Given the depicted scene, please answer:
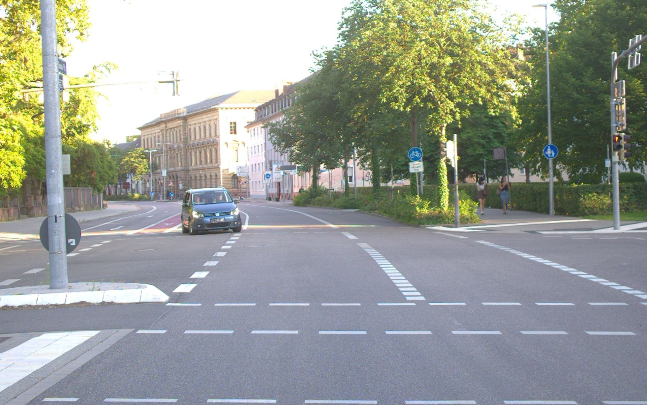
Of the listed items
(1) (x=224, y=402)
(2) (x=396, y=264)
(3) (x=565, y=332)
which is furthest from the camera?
(2) (x=396, y=264)

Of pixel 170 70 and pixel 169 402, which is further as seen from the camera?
pixel 170 70

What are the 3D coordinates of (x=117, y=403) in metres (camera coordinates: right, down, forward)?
(-1.43, 1.43, 8.11)

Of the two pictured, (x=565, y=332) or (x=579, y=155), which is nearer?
(x=565, y=332)

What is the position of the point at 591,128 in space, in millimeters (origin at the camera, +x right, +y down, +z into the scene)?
(11093, -2832, 47379)

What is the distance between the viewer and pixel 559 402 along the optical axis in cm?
831

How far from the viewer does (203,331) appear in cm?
1235

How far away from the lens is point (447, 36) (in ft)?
137

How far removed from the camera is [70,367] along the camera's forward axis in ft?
32.2

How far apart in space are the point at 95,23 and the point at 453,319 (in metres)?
28.6

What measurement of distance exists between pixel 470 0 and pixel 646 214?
10283 millimetres

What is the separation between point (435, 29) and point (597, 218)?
931 cm

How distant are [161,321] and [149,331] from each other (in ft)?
3.38

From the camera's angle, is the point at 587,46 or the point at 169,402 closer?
the point at 169,402

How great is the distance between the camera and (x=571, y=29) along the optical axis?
179ft

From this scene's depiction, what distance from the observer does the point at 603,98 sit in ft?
154

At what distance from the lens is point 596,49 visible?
154ft

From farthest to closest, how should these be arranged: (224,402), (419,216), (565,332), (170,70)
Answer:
(419,216), (170,70), (565,332), (224,402)

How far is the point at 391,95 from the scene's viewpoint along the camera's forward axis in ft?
141

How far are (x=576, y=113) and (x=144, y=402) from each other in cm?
4073

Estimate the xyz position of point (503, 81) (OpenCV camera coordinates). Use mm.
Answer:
(7964, -5063, 50389)

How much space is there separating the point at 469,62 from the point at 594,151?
41.6 ft

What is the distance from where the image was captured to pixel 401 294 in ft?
55.2
